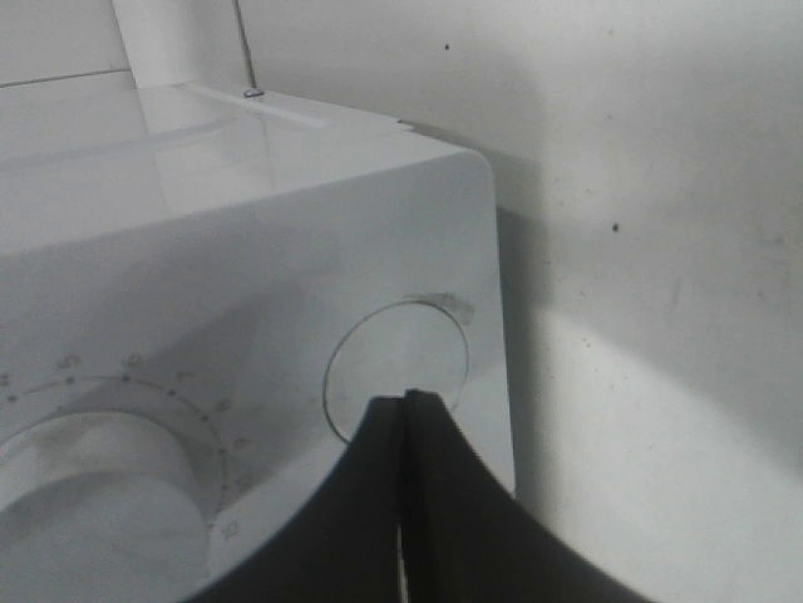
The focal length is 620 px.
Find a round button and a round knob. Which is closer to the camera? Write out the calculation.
Round button: pixel (405, 346), depth ≈ 13.3 cm
Round knob: pixel (102, 521), depth ≈ 9.7 cm
Depths: 9.7 < 13.3
Closer to the camera: round knob
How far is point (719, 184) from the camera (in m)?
0.106
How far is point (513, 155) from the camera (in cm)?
15.4
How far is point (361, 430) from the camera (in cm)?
9.9
